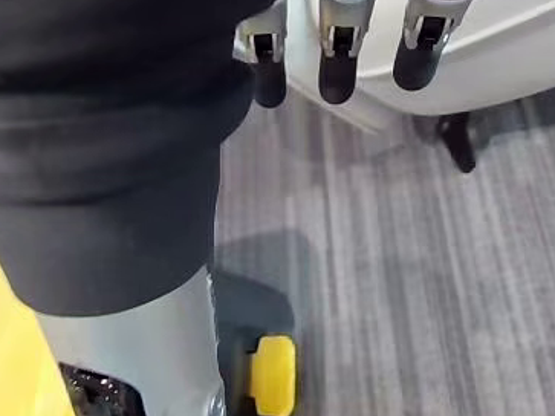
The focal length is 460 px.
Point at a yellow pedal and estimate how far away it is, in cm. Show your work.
Position in the image: (274, 360)
Opposite edges: (249, 377), (295, 377)
Size in pixels = 295 − 249 = 46 px
Physical size ≈ 7.5 cm
Distance from the camera = focal length × physical size / size in pixels = 460 × 7.5 / 46 = 75.0 cm
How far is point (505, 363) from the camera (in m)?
0.579
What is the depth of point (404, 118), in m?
0.796
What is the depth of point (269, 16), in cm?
13.3
